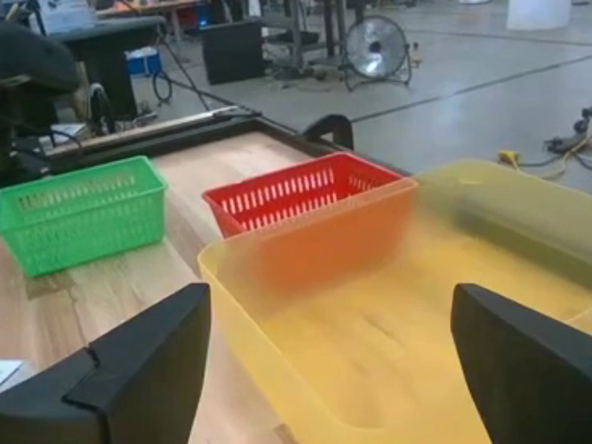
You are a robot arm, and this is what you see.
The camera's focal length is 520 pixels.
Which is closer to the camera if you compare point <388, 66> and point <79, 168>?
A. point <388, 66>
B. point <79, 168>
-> B. point <79, 168>
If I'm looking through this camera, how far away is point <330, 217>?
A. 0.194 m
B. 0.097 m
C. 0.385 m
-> C. 0.385 m
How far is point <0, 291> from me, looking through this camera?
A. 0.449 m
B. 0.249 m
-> A. 0.449 m
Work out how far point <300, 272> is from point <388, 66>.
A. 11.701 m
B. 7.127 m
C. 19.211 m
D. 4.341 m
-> D. 4.341 m
